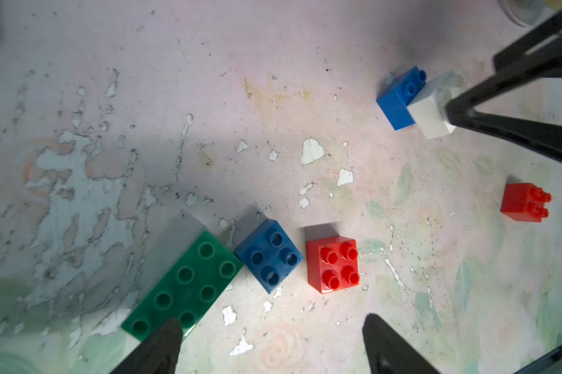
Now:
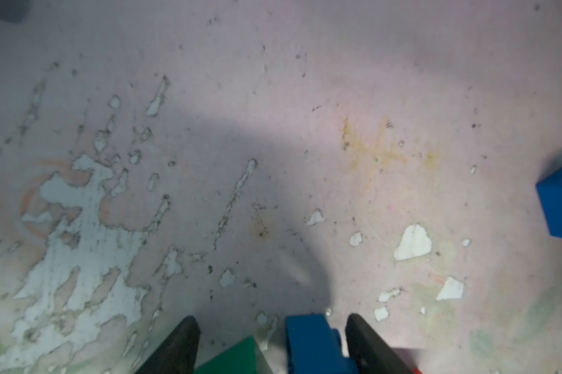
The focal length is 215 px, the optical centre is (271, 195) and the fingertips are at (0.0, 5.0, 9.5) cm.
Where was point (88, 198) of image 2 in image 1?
[75, 161]
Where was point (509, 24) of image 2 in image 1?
[329, 6]
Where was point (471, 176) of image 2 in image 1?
[335, 101]
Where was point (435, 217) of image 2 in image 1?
[320, 131]
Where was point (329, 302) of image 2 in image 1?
[267, 202]
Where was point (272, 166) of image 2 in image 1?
[204, 116]
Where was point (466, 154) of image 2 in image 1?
[328, 88]
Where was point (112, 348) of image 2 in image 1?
[116, 269]
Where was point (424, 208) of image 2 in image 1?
[311, 127]
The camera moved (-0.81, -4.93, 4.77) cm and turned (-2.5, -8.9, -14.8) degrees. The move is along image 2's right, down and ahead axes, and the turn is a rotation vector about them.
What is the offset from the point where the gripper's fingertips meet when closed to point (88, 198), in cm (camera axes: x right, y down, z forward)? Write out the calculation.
Same point in image 1: (75, 161)
Lens distortion: small
Without the rotation = (75, 161) rotated by (2.5, 8.9, 14.8) degrees = (141, 116)
Disparity in y = 116 − 198 = -82 px
Pixels from centre = 116 − 195 = -79 px
Depth = (focal length × move down − pixels from centre × move ahead) ÷ disparity = (215 × (-4.93) − (-79) × 4.77) ÷ (-82) = (-1059.95 − (-376.83)) ÷ (-82) = -683.12 ÷ (-82) = 8.3 cm
Right of the camera = (x − centre x) × depth ÷ focal length = (88 − 271) × 8.3 ÷ 215 = -7.1 cm
Down from the camera = (y − centre y) × depth ÷ focal length = (198 − 195) × 8.3 ÷ 215 = 0.1 cm
From the fingertips = (right, down, depth) − fingertips = (-7.1, 0.1, 8.3) − (0.0, 5.0, 9.5) = (-7.1, -4.9, -1.2) cm
If I closed now, would that point be between the fingertips? no
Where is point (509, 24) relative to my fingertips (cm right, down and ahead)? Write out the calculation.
Same point in image 1: (329, 6)
Lens distortion: small
Without the rotation = (329, 6) rotated by (2.5, 8.9, 14.8) degrees = (424, 2)
Disparity in x = 424 − 509 = -85 px
Pixels from centre = 424 − 271 = 153 px
Depth = (focal length × move right − pixels from centre × move ahead) ÷ disparity = (215 × (-0.81) − 153 × 4.77) ÷ (-85) = (-174.15 − 729.81) ÷ (-85) = -903.96 ÷ (-85) = 10.6 cm
Right of the camera ≈ 11.7 cm
Down from the camera ≈ -8.0 cm
From the fingertips = (right, down, depth) − fingertips = (11.7, -8.0, 10.6) − (0.0, 5.0, 9.5) = (11.7, -13.0, 1.1) cm
If I closed now, would that point be between the fingertips? no
